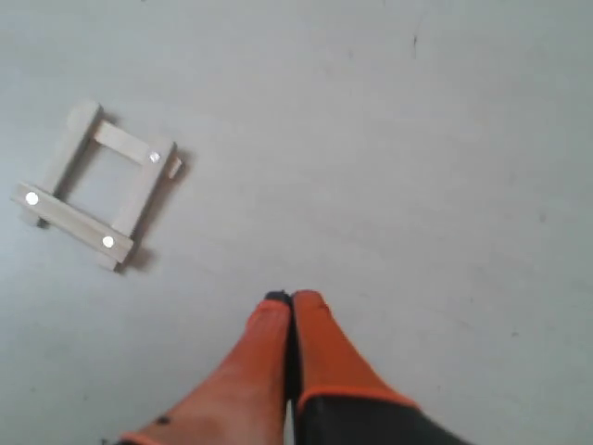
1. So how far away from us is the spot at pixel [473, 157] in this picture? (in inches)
That's 14.6 in.
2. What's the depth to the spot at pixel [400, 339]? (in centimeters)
Maybe 32.4 cm.
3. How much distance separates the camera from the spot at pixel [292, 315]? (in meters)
Estimated at 0.101 m.
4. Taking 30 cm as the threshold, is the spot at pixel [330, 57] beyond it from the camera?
yes
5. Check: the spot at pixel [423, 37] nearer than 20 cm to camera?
no
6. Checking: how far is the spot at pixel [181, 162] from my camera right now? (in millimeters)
Depth: 380 mm.
